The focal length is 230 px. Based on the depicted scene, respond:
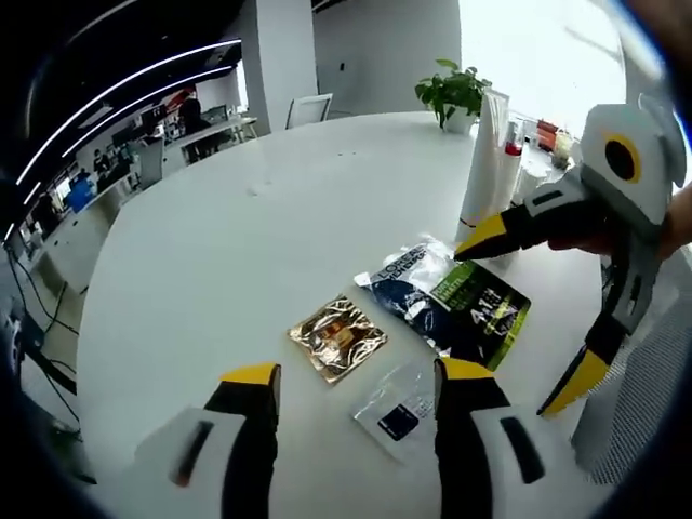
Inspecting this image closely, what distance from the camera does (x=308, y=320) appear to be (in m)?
0.199

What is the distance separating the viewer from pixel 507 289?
20.2cm

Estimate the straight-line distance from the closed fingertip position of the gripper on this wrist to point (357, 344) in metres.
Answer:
0.060

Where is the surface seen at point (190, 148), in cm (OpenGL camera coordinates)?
(-207.8, 142.6, -217.5)

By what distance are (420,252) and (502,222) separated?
0.388 feet

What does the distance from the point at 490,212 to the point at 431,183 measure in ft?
0.632

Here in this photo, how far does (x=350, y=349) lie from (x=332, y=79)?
361.2 centimetres

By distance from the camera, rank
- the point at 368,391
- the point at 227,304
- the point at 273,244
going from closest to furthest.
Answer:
the point at 368,391 → the point at 227,304 → the point at 273,244

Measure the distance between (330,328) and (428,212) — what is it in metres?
0.224

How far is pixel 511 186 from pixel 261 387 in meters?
0.310

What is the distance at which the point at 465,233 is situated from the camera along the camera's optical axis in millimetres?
249

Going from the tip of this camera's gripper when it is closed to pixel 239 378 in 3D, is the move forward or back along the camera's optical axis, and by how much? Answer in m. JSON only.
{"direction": "back", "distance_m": 0.042}

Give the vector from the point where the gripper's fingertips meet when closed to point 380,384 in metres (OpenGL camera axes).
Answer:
(0.025, -0.045, -0.030)

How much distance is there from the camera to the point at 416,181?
40.3 centimetres

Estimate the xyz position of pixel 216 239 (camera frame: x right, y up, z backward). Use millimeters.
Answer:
(-202, 29, -302)

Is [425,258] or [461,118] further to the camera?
[461,118]

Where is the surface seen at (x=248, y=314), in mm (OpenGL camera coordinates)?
(-102, -55, -206)

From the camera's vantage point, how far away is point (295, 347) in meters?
0.180

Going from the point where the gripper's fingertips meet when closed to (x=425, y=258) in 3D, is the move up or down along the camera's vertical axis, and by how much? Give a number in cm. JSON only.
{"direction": "up", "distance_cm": 5.0}

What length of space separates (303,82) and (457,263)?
9.748 ft

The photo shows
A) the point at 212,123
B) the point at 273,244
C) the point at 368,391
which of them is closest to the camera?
the point at 368,391

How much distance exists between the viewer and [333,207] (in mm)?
341

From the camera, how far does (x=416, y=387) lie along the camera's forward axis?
149mm

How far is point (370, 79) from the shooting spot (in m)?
2.260

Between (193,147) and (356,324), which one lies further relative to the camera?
(193,147)

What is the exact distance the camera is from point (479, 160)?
188 mm

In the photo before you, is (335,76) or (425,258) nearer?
(425,258)
